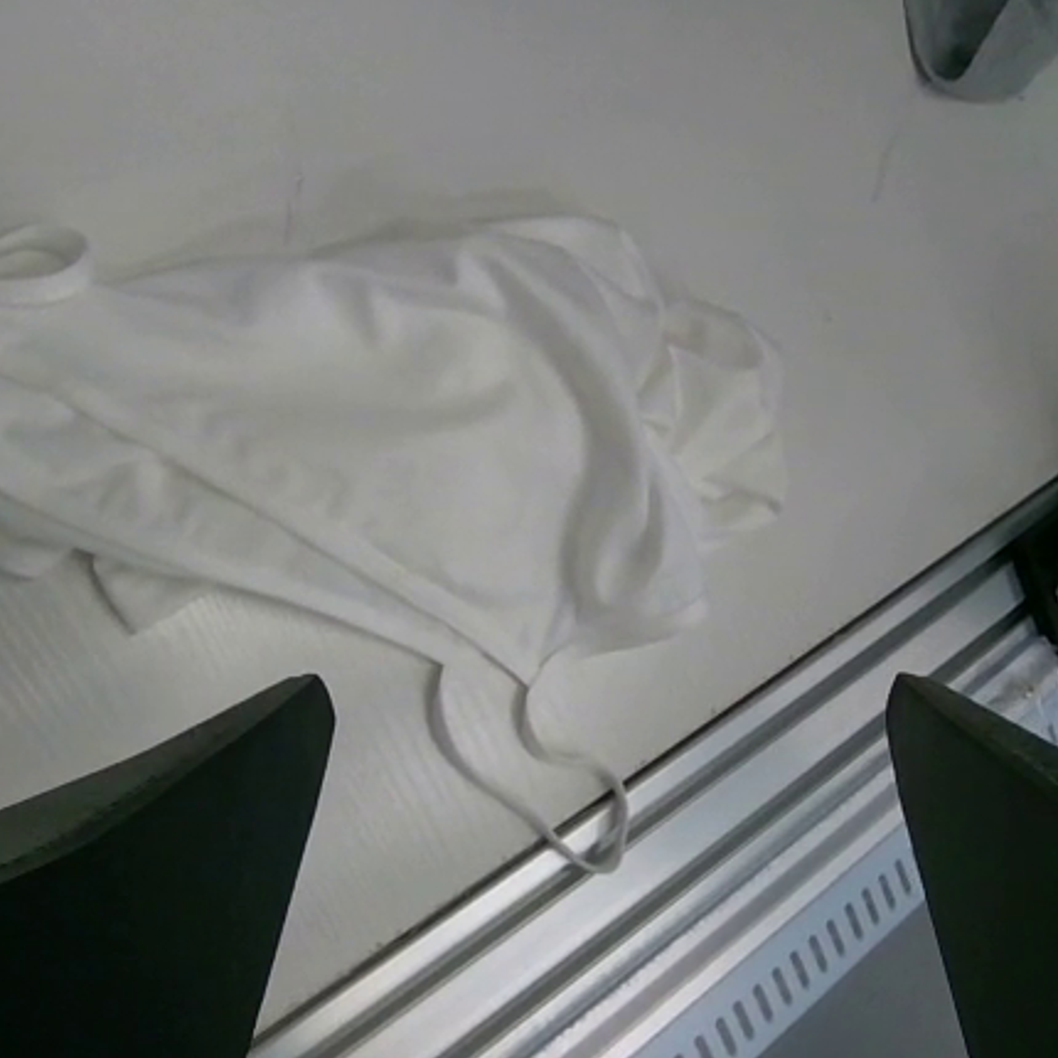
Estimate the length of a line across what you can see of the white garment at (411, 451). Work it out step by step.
True size ~ 24.4 cm
Opposite edges: (0, 241), (703, 600)
Apparent size = sqrt((703 - 0)**2 + (600 - 241)**2) = 789 px
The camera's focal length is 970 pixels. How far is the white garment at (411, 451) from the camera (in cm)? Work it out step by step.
Distance from the camera = focal length * true size / apparent size = 970 * 24.4 / 789 = 30.0 cm
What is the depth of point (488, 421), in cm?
31.2
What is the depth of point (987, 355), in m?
0.476
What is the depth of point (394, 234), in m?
0.331
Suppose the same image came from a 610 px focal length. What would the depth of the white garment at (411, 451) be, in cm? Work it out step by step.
Distance from the camera = focal length * true size / apparent size = 610 * 24.4 / 789 = 18.9 cm
